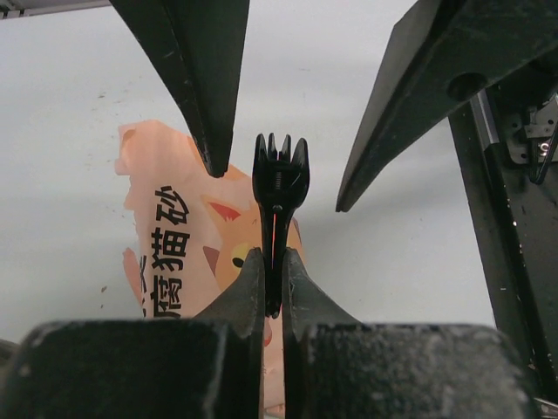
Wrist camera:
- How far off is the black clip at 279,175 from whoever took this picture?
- 139 millimetres
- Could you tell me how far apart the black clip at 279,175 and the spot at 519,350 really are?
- 351 millimetres
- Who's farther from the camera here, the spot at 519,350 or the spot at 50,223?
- The spot at 50,223
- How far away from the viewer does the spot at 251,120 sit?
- 446 millimetres
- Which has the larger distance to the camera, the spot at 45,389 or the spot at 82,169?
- The spot at 82,169
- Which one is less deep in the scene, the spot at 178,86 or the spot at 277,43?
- The spot at 178,86
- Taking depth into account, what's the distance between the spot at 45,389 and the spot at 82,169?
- 491 millimetres
